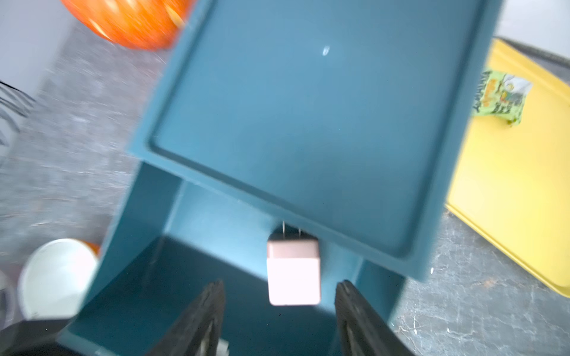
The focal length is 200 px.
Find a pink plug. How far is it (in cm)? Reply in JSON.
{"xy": [293, 277], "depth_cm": 14.8}
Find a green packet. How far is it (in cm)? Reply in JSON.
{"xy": [499, 98], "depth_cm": 32.4}
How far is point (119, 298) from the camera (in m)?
0.160
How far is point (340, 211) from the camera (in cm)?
11.0
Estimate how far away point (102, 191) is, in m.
0.349
